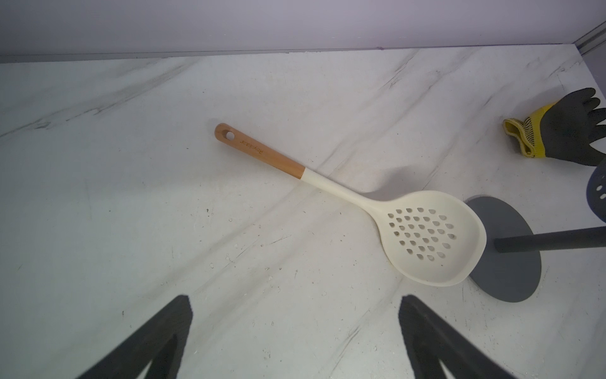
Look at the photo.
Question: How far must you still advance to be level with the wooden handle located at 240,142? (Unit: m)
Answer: 0.204 m

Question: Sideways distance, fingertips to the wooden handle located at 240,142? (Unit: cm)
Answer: 7.3 cm left

